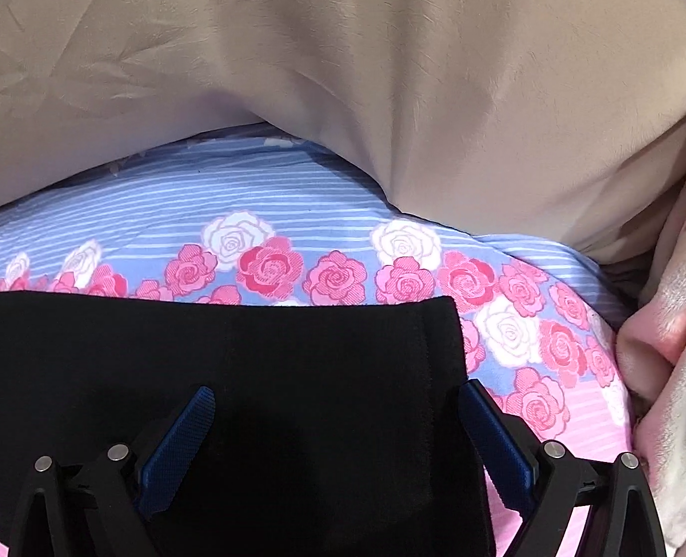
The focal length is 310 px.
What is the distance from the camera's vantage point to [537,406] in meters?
0.111

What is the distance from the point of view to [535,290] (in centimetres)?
15.2

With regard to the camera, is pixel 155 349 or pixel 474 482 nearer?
pixel 474 482

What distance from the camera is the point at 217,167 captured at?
7.57 inches

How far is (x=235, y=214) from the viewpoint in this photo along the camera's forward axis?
168mm

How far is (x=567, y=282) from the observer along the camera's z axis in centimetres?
15.9

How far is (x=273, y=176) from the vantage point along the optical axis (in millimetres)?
188

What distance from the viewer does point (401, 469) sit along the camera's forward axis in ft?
0.313

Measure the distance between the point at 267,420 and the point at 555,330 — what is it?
0.149 metres

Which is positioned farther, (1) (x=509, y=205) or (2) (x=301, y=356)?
(1) (x=509, y=205)

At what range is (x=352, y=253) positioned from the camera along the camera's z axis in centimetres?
15.7

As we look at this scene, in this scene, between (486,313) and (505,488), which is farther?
(486,313)

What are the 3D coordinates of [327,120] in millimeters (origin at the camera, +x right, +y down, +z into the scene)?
(-8, -85, 151)

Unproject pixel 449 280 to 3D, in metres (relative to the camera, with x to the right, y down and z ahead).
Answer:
(0.054, 0.000, 0.151)

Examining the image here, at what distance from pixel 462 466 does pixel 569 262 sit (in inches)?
5.98

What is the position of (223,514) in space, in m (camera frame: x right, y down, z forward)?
(-0.043, 0.084, 0.081)

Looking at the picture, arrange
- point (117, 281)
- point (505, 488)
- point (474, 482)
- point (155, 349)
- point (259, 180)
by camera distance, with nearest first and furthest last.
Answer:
1. point (505, 488)
2. point (474, 482)
3. point (155, 349)
4. point (117, 281)
5. point (259, 180)

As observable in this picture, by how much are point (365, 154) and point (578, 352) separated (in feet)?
0.526

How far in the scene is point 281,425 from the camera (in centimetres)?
10.3

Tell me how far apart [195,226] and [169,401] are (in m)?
0.099

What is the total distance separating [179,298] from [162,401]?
0.051 metres

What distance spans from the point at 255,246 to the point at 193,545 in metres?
0.141

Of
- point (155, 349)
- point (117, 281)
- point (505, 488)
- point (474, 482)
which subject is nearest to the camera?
point (505, 488)
